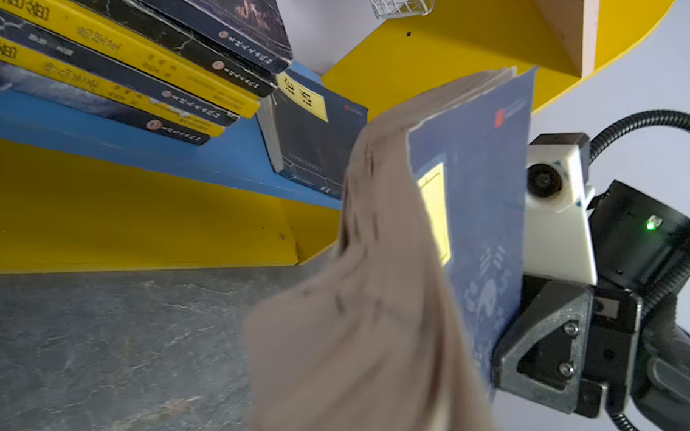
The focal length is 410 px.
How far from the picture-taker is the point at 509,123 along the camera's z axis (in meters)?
0.151

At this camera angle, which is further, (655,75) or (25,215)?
(655,75)

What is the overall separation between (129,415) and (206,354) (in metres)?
0.087

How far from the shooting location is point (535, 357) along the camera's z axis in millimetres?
221

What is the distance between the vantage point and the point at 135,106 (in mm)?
229

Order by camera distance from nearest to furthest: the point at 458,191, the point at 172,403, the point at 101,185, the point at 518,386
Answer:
the point at 458,191 < the point at 518,386 < the point at 172,403 < the point at 101,185

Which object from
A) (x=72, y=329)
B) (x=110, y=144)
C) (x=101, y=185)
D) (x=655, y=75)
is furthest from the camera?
(x=655, y=75)

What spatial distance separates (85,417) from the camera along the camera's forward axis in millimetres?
278

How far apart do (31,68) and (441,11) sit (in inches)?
17.13

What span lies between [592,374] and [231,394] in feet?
0.988

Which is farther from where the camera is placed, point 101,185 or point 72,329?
point 101,185

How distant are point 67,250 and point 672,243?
43.5 centimetres

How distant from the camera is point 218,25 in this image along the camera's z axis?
0.207 meters

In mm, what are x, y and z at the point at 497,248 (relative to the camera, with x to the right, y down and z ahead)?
(64, 13, 168)

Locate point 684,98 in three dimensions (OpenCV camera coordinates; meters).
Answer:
(0.605, -0.193, 0.715)

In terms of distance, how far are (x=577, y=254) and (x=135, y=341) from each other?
329mm

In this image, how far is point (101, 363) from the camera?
304 mm

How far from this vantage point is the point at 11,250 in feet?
0.942

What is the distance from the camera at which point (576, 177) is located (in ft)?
0.726

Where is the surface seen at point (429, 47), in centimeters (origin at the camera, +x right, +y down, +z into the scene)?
(10.4, -18.7, 50.2)

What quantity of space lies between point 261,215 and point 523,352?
406 mm

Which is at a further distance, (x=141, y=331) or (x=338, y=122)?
(x=338, y=122)

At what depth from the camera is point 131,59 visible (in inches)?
7.75
